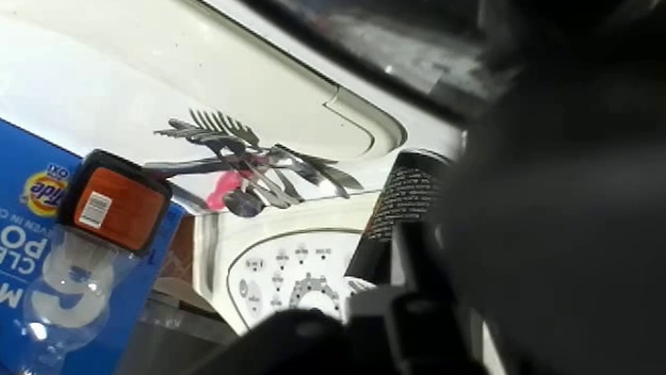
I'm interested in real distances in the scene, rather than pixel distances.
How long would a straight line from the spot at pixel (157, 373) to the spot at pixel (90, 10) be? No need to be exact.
925 millimeters
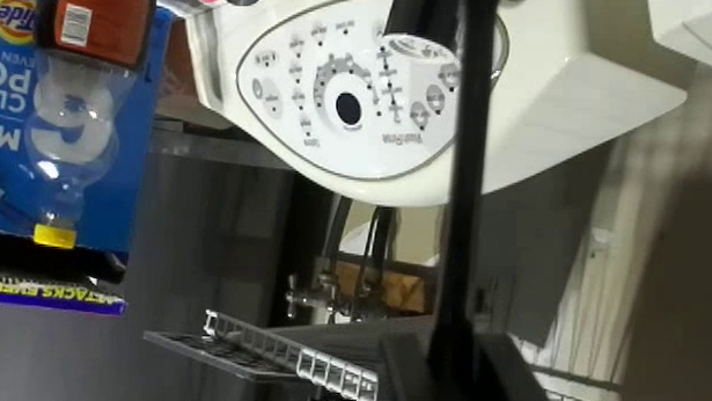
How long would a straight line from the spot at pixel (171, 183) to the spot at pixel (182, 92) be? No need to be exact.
346 millimeters
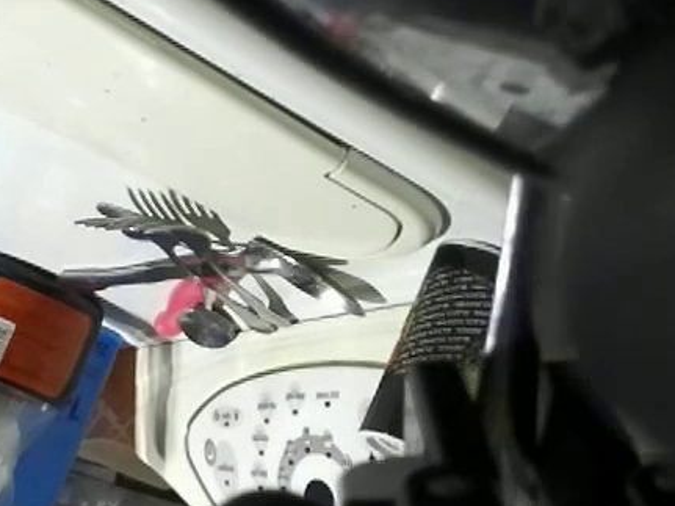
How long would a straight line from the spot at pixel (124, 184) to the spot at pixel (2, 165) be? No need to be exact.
79 millimeters
